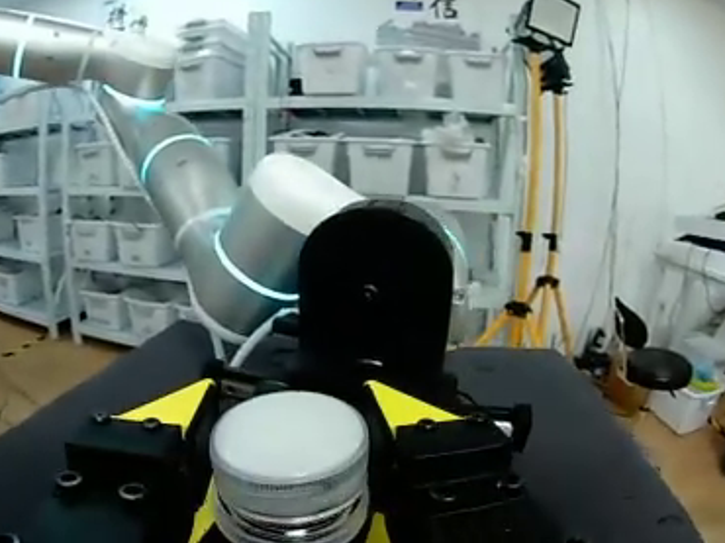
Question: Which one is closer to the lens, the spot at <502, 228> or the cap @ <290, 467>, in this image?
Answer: The cap @ <290, 467>.

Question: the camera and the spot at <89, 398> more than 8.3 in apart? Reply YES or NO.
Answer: YES.

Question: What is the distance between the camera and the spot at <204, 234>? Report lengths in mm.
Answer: 365 mm.

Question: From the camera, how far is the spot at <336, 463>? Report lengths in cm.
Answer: 8.0 cm.

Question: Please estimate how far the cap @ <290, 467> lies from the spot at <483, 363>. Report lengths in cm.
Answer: 59.6 cm.

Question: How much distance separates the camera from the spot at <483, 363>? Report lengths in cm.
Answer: 62.7 cm.

